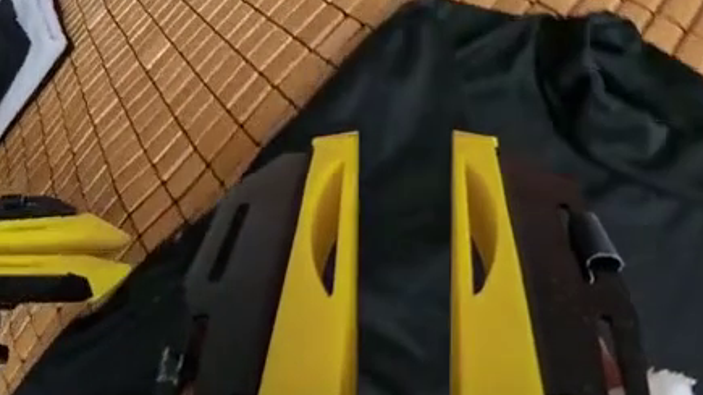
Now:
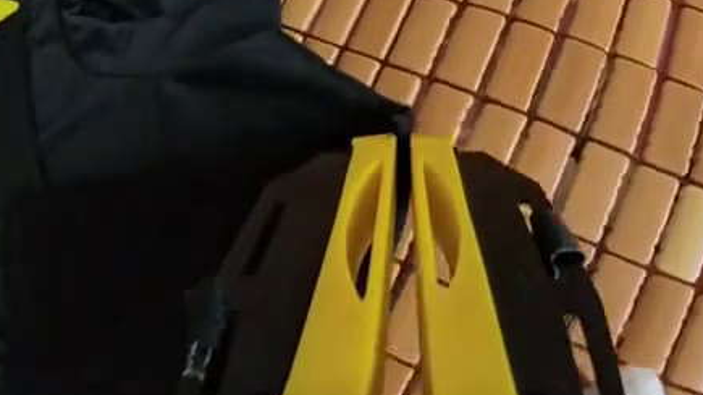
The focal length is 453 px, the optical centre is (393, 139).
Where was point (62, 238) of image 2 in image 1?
hidden
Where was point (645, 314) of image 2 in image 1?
out of view
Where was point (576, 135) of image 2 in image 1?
out of view
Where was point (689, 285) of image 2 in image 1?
out of view
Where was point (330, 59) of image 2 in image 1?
out of view
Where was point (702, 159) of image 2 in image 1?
out of view
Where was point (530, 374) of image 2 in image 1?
on the gripper
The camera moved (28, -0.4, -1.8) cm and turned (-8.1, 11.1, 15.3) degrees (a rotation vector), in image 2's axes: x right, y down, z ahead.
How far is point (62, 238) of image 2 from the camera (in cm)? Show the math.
Match in image 1: hidden, so can't triangulate
Depth by eye ≈ 25.4 cm
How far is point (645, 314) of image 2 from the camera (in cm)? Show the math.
Match in image 1: out of view, so can't triangulate
Depth by eye ≈ 16.9 cm
